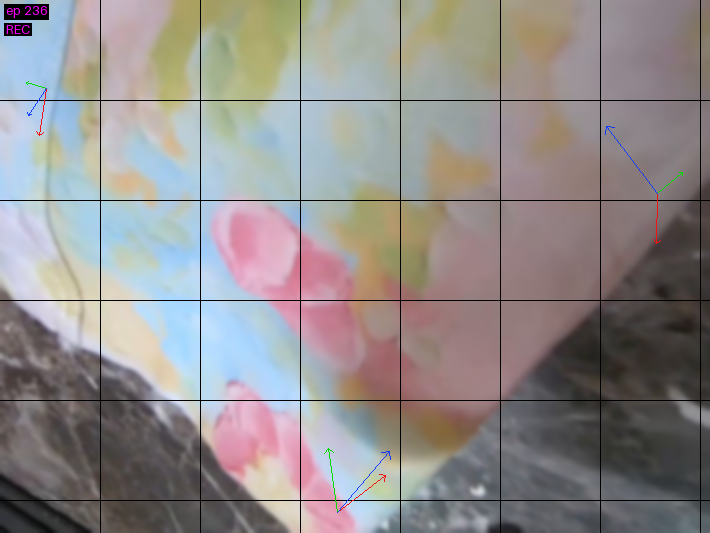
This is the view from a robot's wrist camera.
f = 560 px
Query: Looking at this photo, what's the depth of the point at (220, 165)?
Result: Roughly 94 millimeters.
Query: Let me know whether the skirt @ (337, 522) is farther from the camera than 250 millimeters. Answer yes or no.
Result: No.
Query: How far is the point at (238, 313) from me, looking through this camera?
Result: Roughly 119 millimeters.
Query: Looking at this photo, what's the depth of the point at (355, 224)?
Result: Roughly 88 millimeters.
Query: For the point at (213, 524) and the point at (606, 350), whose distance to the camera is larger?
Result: The point at (213, 524).
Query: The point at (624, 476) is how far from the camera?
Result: Roughly 104 millimeters.
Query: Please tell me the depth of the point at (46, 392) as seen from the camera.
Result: Roughly 216 millimeters.
